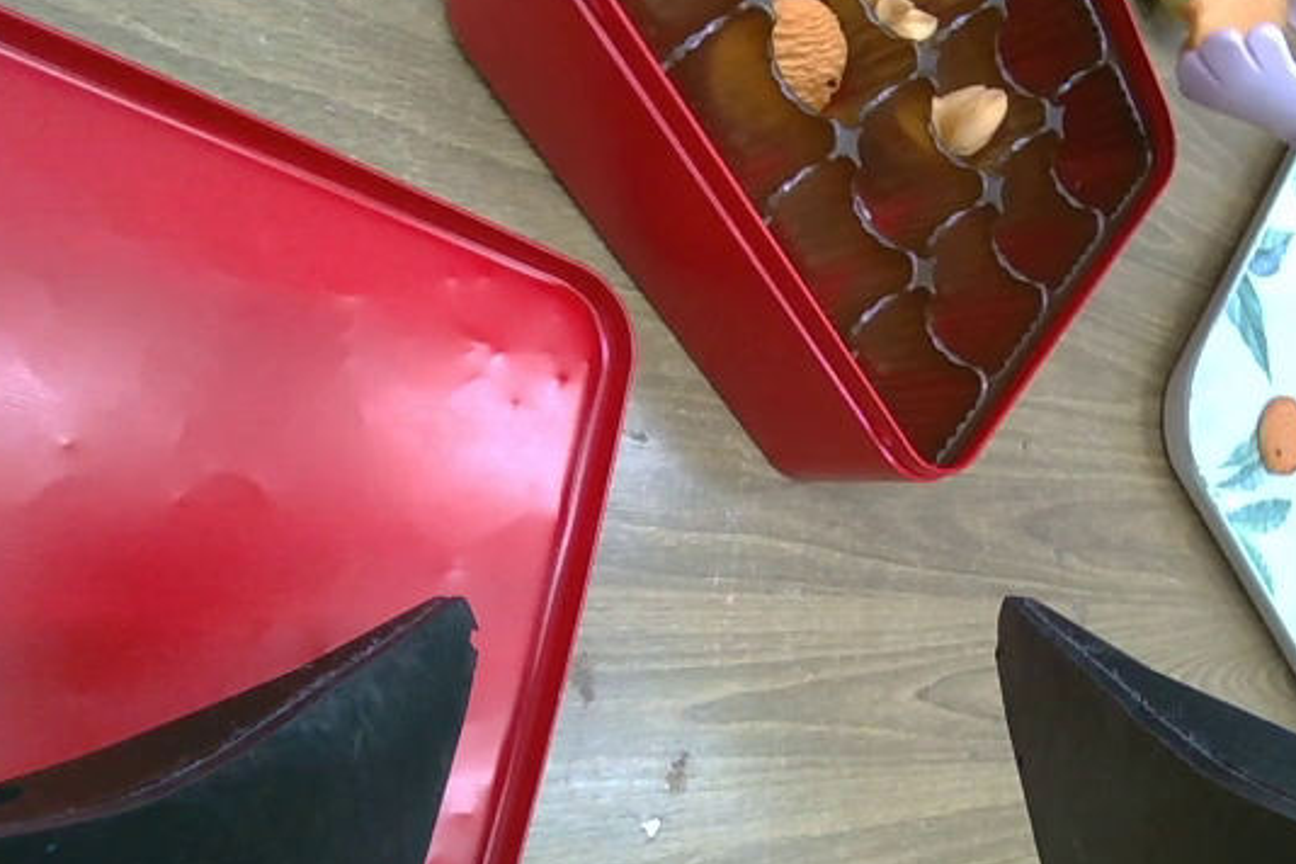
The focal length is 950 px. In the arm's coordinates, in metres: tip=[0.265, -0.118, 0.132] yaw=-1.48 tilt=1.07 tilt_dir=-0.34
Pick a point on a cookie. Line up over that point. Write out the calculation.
Cookie: at (1282, 425)
Where the gripper would land: (464, 591)
Offset right in the picture ~ 0.422 m
Offset up in the picture ~ 0.071 m
Picture right, in the arm's axes = (cos(yaw), sin(yaw)) = (cos(-1.48), sin(-1.48)) = (0.091, -0.996)
Picture up, in the arm's axes = (-sin(yaw), cos(yaw)) = (0.996, 0.091)
Move = offset right * picture right + offset up * picture up = 0.422 * (0.091, -0.996) + 0.071 * (0.996, 0.091) = (0.109, -0.414) m
New position = tip + move = (0.265, -0.118) + (0.109, -0.414) = (0.374, -0.532) m
Distance to move = sqrt(0.109**2 + (-0.414)**2) = 0.428 m
Lined up to begin with (within 0.02 m)? 0.428 >= 0.02, so no
